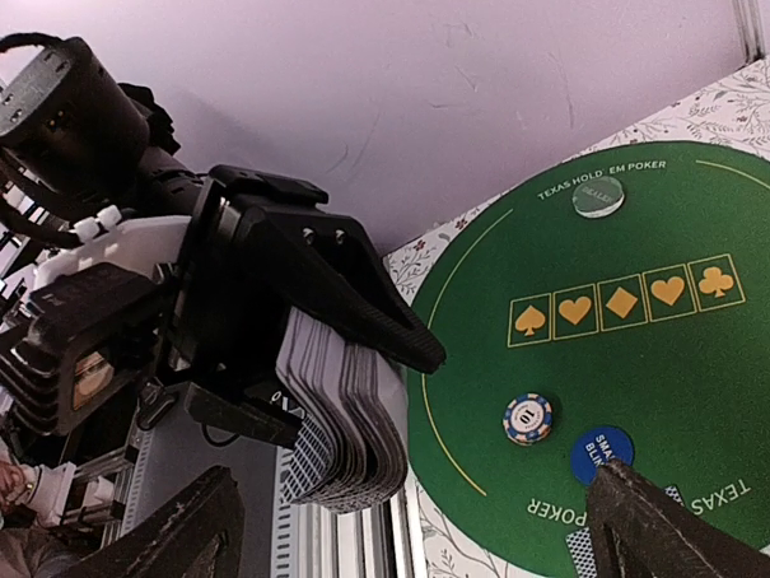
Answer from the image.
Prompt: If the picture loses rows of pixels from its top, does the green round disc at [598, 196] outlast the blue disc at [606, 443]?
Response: no

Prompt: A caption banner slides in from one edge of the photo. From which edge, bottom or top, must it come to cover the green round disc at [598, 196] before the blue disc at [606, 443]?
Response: top

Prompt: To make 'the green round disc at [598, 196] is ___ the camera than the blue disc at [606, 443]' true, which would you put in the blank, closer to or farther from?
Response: farther from

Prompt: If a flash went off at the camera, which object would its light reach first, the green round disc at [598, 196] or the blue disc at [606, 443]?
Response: the blue disc

